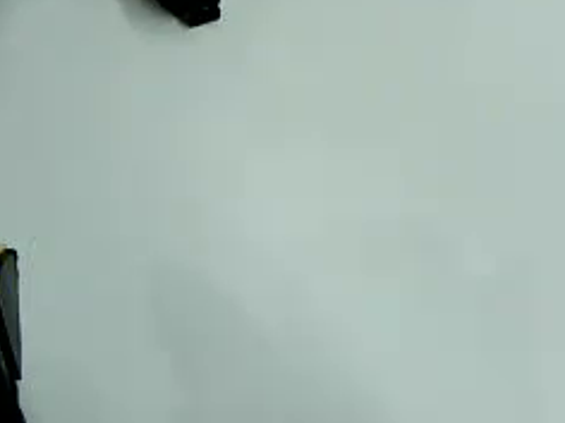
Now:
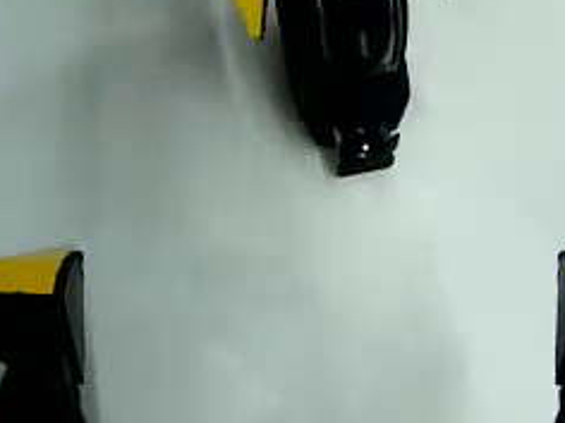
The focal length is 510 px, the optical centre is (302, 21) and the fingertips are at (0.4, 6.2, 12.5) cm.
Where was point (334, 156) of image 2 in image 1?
[185, 19]
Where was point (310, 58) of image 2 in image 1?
out of view
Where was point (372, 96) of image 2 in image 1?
out of view
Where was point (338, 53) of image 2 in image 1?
out of view
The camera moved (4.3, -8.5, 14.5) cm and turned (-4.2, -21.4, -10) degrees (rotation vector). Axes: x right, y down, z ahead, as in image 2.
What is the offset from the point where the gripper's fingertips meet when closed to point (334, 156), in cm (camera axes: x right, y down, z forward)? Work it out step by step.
Same point in image 1: (185, 19)
Lens distortion: small
With the camera's turn undone = (185, 19) rotated by (4.2, 21.4, 10) degrees = (382, -22)
Shift in y = -22 - 156 = -178 px
Pixels from centre = -22 - 21 = -43 px
Depth = (focal length * move down - pixels from centre * move ahead) / shift = (510 * (-8.5) - (-43) * 14.5) / (-178) = (-4335 - (-623.5)) / (-178) = -3711.5 / (-178) = 20.9 cm
Right of the camera ≈ 1.3 cm
Down from the camera ≈ 5.7 cm
From the fingertips = (right, down, depth) - fingertips = (1.3, 5.7, 20.9) - (0.4, 6.2, 12.5) = (0.9, -0.5, 8.4) cm
Between the fingers? no
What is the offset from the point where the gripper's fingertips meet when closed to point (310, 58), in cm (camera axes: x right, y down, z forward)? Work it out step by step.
Same point in image 1: out of view, so can't triangulate
Depth ≈ 18.5 cm
Right of the camera = (x - centre x) * depth / focal length = (310 - 302) * 18.5 / 510 = 0.3 cm
Down from the camera = (y - centre y) * depth / focal length = (58 - 21) * 18.5 / 510 = 1.3 cm
From the fingertips = (right, down, depth) - fingertips = (0.3, 1.3, 18.5) - (0.4, 6.2, 12.5) = (-0.1, -4.9, 6.0) cm
Between the fingers? no
